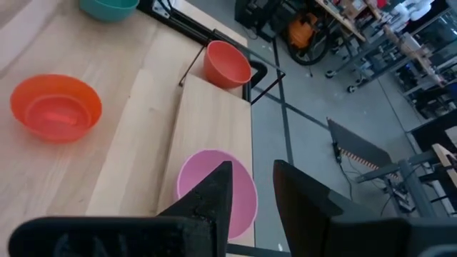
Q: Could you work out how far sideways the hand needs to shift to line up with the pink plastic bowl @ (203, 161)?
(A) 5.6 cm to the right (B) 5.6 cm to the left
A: B
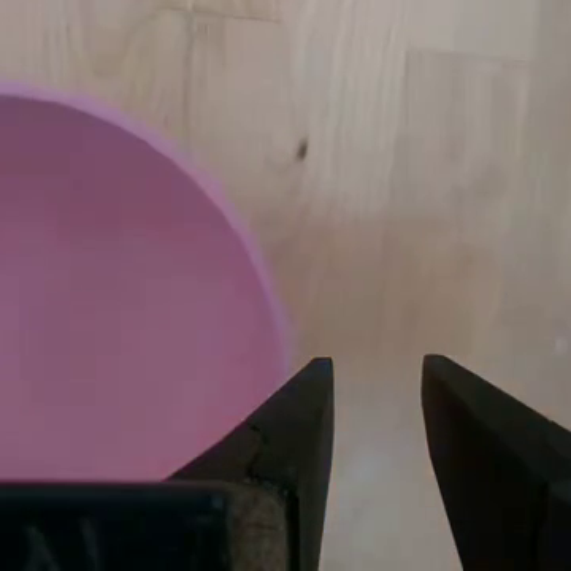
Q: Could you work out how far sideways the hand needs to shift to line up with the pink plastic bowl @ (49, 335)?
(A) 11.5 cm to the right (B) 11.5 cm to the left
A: B
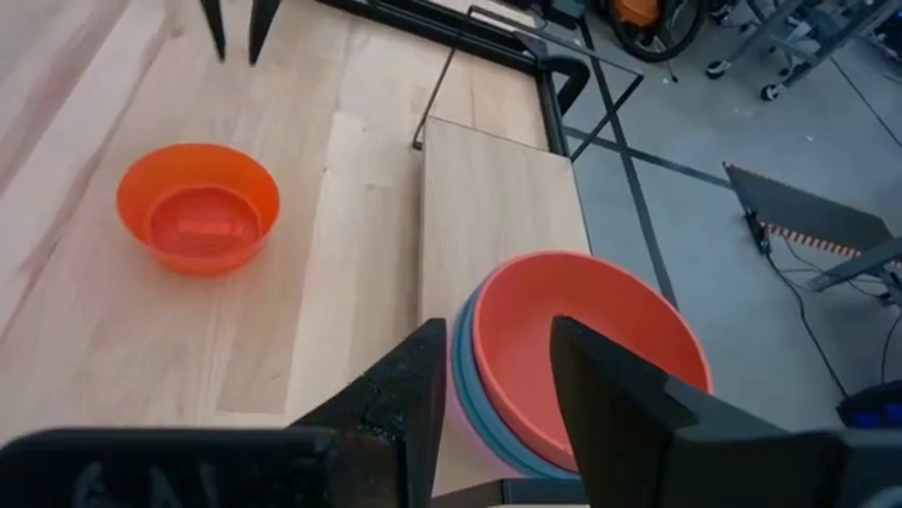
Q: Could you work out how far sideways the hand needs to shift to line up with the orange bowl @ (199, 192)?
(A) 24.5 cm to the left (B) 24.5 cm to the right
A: A
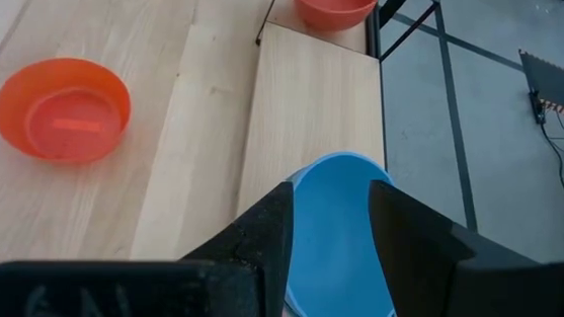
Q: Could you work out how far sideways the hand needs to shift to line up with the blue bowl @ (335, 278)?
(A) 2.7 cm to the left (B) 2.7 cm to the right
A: B
